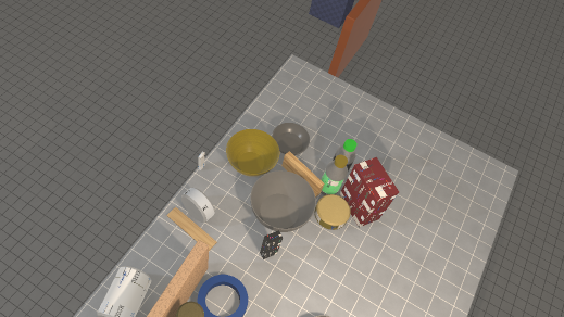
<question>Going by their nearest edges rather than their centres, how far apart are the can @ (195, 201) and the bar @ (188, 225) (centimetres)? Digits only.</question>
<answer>0.8</answer>
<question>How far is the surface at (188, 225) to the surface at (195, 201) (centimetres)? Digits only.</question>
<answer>8.6</answer>
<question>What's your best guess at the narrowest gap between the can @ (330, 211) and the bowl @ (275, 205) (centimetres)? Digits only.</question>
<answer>1.8</answer>
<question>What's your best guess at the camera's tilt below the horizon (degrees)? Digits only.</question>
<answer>57</answer>
